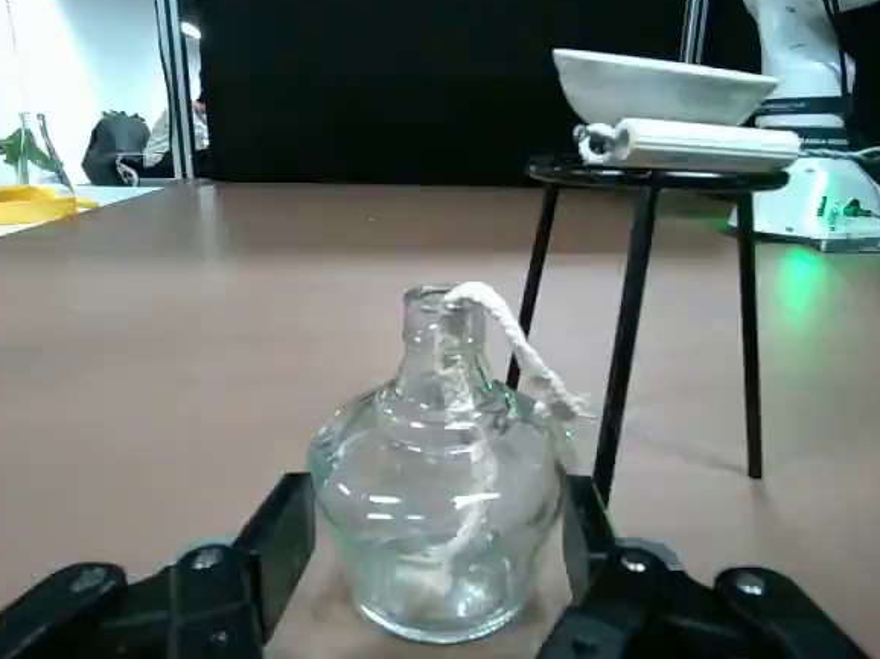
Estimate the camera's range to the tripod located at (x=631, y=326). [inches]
It's 7.0 inches away.
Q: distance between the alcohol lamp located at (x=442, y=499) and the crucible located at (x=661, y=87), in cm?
Around 11.6 centimeters.
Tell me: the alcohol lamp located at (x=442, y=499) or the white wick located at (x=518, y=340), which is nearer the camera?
The alcohol lamp, I think.
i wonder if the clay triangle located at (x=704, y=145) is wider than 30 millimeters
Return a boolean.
False
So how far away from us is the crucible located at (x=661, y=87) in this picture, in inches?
Maybe 5.8 inches.
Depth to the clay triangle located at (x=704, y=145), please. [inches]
Approximately 5.9 inches.
